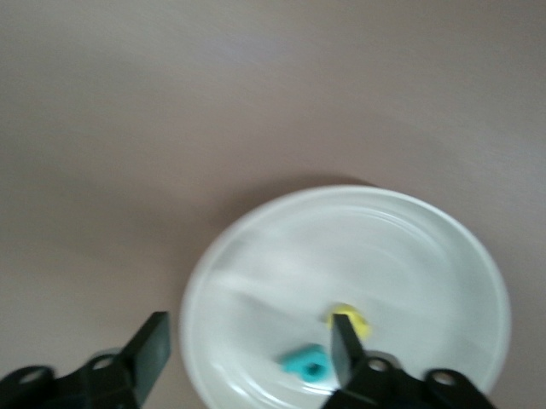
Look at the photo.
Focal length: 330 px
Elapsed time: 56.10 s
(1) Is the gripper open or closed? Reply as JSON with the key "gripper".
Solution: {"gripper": "open"}
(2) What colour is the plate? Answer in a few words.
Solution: It is white.
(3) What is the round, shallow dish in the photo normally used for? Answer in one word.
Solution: Eating
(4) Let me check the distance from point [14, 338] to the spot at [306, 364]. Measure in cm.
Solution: roughly 21.4 centimeters
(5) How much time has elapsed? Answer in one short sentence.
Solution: The elapsed time is 56.10 s.
